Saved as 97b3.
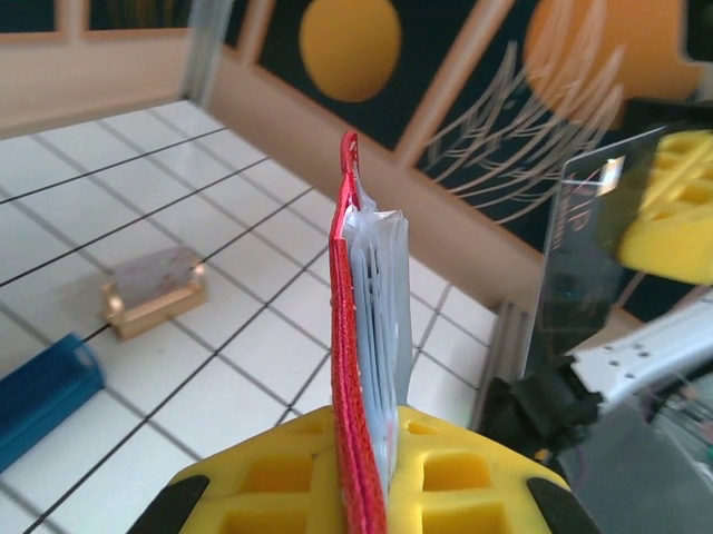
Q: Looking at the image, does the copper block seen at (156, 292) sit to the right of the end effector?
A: no
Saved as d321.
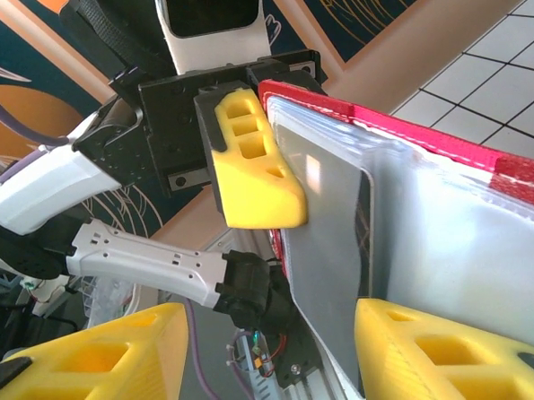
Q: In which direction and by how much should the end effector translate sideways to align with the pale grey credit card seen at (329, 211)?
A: right 0.018 meters
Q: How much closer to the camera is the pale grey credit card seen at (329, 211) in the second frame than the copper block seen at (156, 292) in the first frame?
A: 0.370 meters
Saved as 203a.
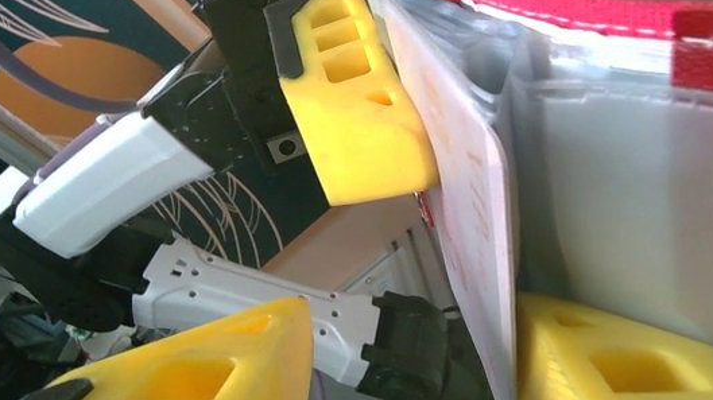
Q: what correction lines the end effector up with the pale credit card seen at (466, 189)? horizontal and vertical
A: right 0.009 meters; up 0.028 meters
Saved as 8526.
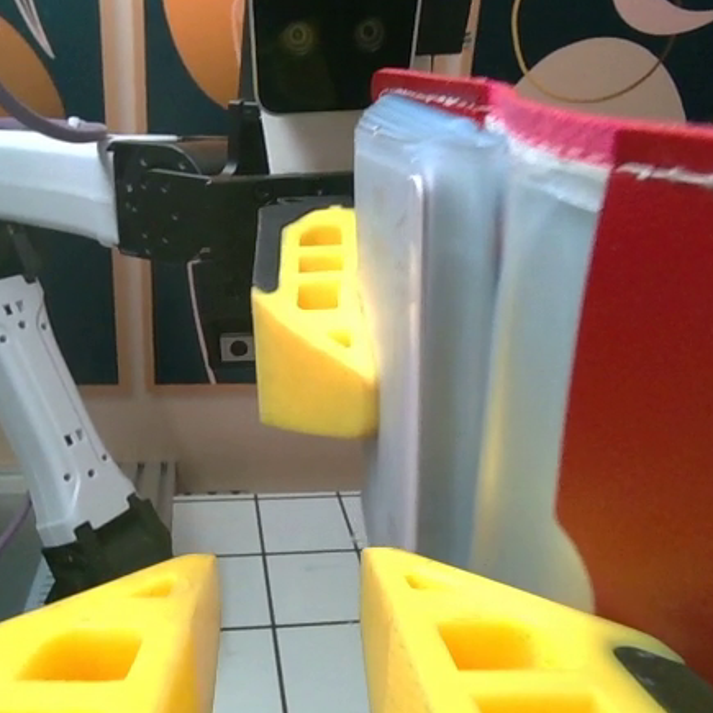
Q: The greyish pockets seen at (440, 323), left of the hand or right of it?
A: right
